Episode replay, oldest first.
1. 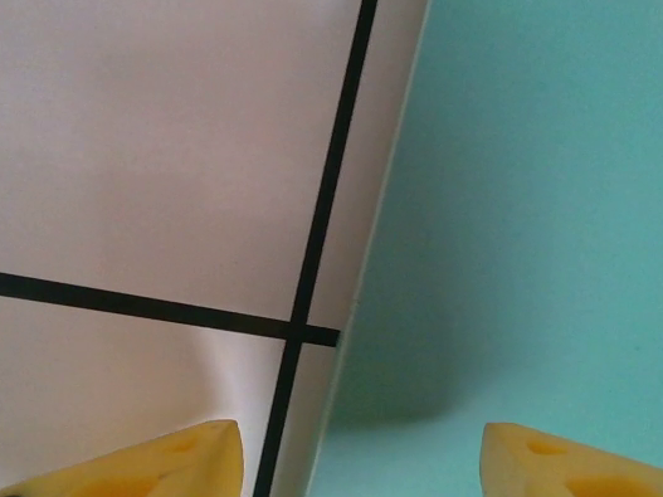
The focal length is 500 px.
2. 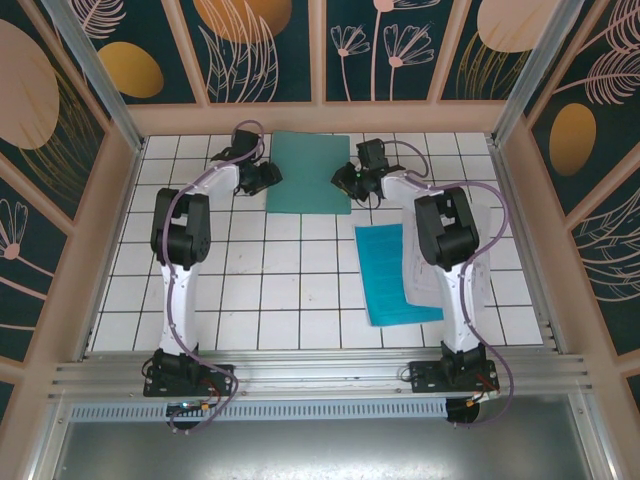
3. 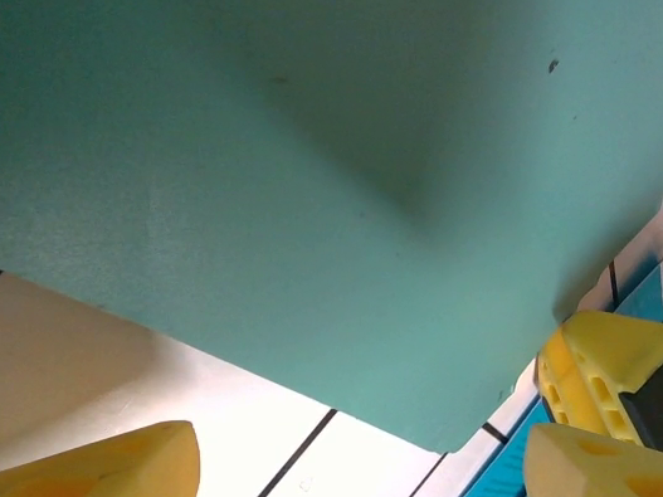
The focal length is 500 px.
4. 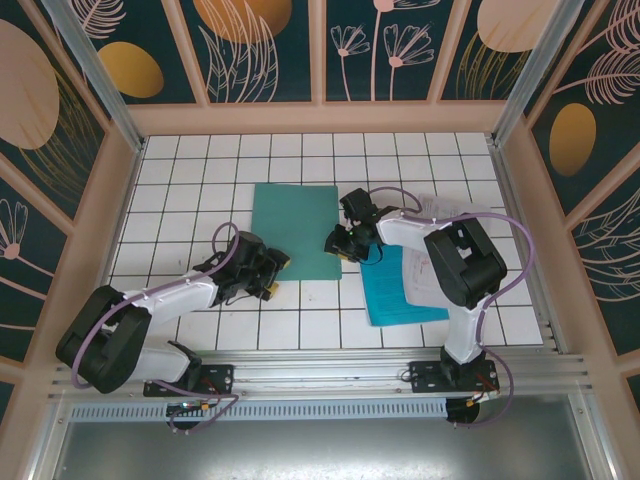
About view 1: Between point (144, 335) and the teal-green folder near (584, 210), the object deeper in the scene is the teal-green folder near (584, 210).
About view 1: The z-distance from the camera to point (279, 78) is 10 cm.
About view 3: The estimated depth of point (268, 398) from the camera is 12 cm.
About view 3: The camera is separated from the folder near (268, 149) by 9 cm.
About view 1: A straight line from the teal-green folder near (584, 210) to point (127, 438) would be 11 cm long.
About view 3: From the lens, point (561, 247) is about 18 cm away.
